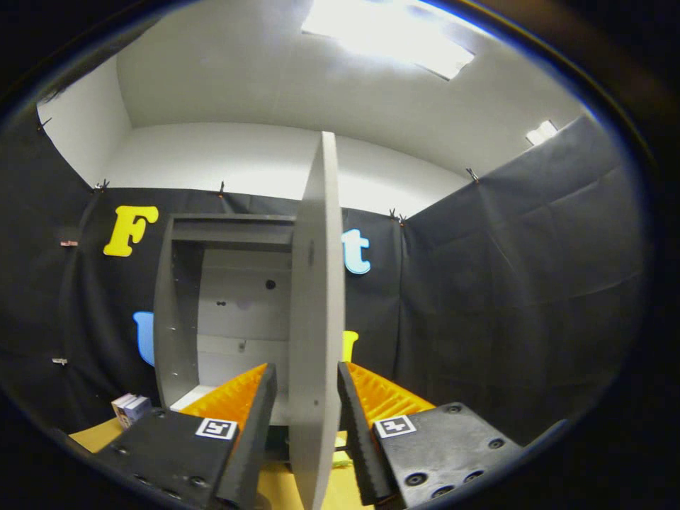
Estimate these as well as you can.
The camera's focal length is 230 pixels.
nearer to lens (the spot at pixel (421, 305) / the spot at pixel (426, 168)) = the spot at pixel (421, 305)
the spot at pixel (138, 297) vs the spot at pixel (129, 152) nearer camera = the spot at pixel (138, 297)
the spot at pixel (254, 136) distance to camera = 126 cm
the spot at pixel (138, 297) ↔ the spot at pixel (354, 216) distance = 111 cm
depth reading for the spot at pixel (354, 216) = 119 cm
